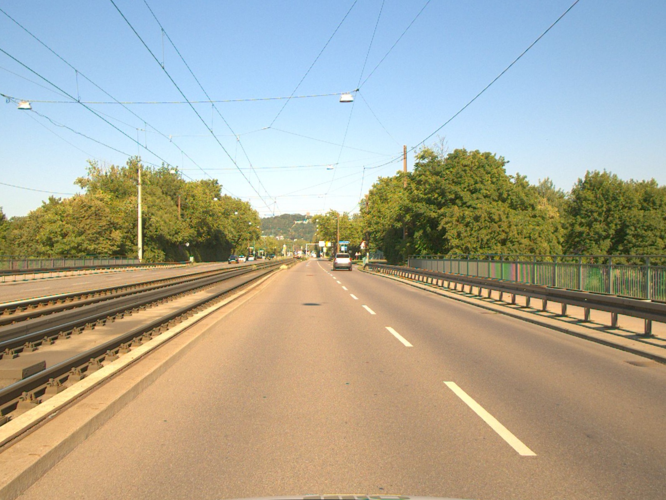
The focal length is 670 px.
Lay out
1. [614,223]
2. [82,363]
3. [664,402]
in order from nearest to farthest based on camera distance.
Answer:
[664,402], [82,363], [614,223]

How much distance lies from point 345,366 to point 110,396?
353 centimetres

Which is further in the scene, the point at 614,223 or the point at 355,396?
the point at 614,223

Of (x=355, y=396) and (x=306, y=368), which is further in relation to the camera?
(x=306, y=368)

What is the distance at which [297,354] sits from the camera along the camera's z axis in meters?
10.00

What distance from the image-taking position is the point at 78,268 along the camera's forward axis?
48.0 meters

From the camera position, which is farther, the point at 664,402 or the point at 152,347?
the point at 152,347

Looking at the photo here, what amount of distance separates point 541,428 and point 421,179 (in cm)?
5584

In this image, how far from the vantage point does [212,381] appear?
801cm

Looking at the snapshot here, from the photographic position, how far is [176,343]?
1008 cm

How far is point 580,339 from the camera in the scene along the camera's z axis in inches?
494

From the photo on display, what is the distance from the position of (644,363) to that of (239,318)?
8564mm

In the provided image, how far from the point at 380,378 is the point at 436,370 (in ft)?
3.42

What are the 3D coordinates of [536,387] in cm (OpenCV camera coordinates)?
(238, 153, 792)

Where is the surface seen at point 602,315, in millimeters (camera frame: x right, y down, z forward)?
(6335, 1461, 15909)

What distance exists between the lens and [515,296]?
2260cm

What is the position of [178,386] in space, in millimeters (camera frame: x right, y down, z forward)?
(-1765, 1489, 7660)

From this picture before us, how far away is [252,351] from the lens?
405 inches

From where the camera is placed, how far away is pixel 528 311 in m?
17.2

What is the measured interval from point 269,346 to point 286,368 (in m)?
1.89

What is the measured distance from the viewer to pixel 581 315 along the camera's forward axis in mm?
16341

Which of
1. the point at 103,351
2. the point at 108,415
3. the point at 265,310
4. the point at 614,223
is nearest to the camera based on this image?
the point at 108,415

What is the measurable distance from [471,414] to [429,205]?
53.5 meters
